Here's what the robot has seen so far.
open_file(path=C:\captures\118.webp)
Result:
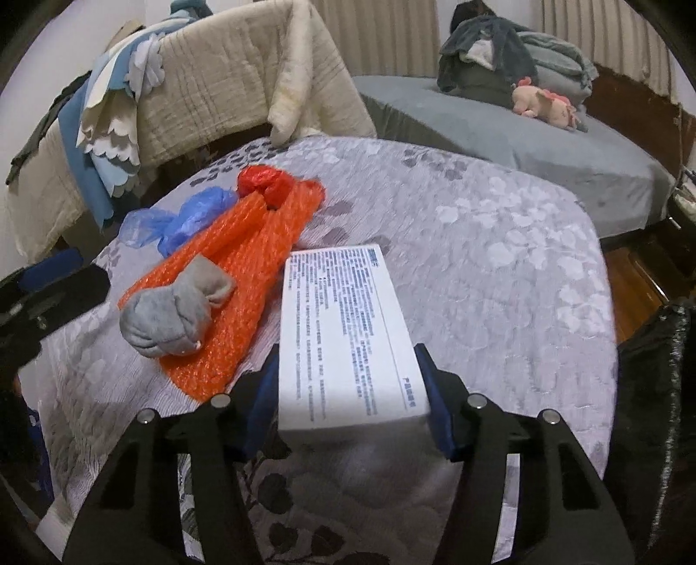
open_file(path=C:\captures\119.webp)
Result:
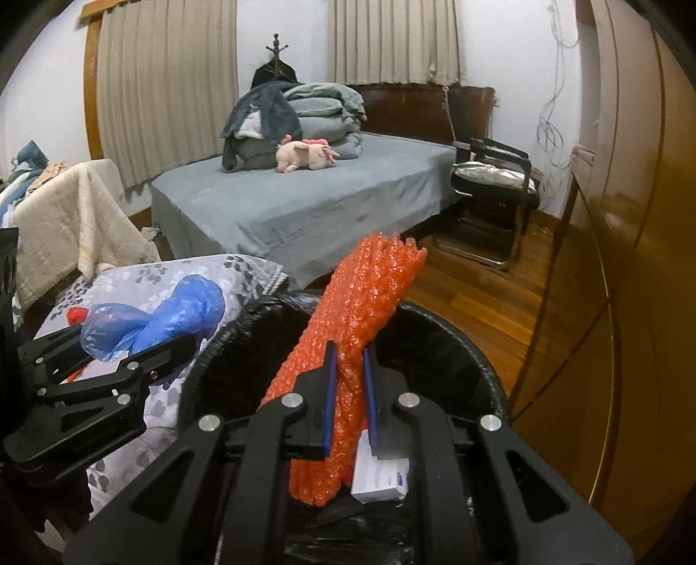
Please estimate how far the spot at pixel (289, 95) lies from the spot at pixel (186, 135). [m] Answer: About 1.468 meters.
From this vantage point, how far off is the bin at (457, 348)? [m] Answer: Approximately 0.293 meters.
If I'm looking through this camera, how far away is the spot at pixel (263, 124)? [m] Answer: 1.197 meters.
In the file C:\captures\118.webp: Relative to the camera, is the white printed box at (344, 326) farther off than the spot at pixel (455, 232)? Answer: no
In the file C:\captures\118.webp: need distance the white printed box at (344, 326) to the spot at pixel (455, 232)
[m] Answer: About 0.139 meters.
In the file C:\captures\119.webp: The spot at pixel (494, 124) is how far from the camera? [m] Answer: It's about 1.616 meters away.
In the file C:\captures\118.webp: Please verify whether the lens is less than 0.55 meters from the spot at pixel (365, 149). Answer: yes
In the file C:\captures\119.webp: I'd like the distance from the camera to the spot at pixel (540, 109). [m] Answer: Around 1.282 meters.
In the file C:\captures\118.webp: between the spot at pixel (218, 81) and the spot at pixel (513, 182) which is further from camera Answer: The spot at pixel (218, 81).
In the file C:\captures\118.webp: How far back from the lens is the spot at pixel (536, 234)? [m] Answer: Somewhere near 0.192 meters.
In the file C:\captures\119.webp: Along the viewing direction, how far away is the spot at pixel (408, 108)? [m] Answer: Depth: 1.969 meters.
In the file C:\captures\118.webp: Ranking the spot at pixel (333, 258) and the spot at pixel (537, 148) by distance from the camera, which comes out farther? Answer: The spot at pixel (537, 148) is farther.
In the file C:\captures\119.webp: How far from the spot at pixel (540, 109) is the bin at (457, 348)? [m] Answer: The distance is about 2.155 meters.
